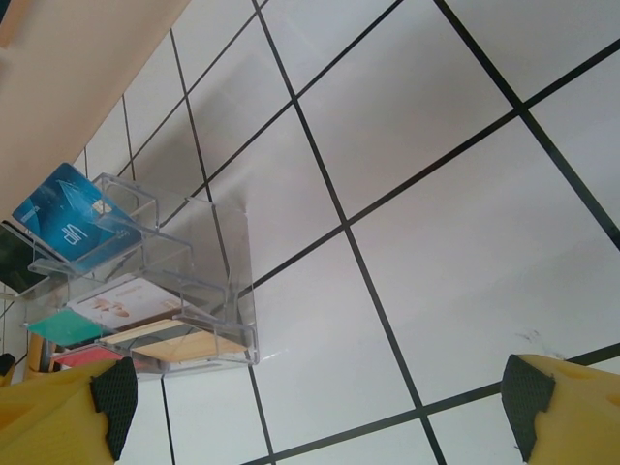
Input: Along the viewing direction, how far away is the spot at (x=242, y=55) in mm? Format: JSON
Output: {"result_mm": 301}
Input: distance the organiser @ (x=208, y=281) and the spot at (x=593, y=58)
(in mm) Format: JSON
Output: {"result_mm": 214}
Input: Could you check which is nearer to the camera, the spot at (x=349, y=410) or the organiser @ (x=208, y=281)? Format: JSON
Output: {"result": "spot at (x=349, y=410)"}
